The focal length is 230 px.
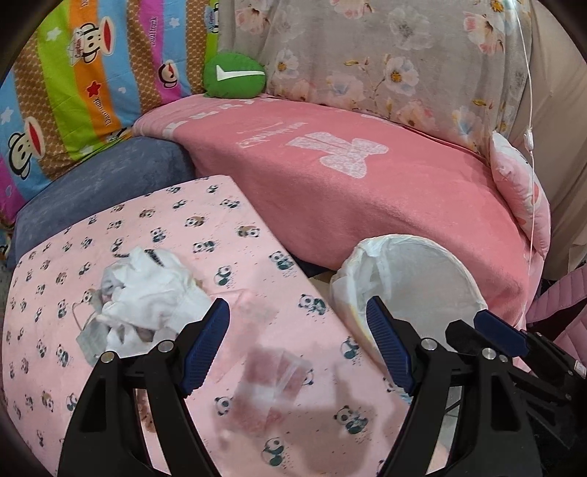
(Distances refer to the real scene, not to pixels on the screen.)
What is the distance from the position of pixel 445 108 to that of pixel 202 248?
975 millimetres

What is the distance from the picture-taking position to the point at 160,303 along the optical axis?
19.2cm

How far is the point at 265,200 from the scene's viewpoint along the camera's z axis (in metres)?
0.541

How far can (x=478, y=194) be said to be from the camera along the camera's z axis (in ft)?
1.524

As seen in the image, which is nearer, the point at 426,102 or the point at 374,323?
the point at 374,323

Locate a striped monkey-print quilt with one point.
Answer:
(73, 91)

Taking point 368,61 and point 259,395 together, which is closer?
point 259,395

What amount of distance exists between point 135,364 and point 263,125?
0.695 meters

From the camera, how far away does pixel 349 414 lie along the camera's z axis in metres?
0.175

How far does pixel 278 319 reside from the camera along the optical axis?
0.251 metres

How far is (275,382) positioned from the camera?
197mm

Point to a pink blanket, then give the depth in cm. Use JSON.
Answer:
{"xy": [349, 191], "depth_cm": 41.5}

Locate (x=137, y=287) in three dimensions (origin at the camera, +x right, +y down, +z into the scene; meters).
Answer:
(-0.174, 0.051, 0.195)

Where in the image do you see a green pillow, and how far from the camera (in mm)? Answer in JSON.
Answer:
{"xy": [234, 75], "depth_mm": 905}

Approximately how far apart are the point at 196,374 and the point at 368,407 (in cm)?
20.0

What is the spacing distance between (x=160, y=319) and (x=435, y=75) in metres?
1.067

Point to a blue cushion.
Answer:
(102,187)

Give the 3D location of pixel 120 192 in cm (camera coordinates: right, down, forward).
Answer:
(-51.9, -14.1, 49.7)

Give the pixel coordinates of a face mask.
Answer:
(90, 337)

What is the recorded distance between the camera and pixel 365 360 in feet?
0.719

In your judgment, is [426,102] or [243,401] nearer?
[243,401]

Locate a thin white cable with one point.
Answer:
(528, 146)

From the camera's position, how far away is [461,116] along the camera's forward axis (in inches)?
24.94
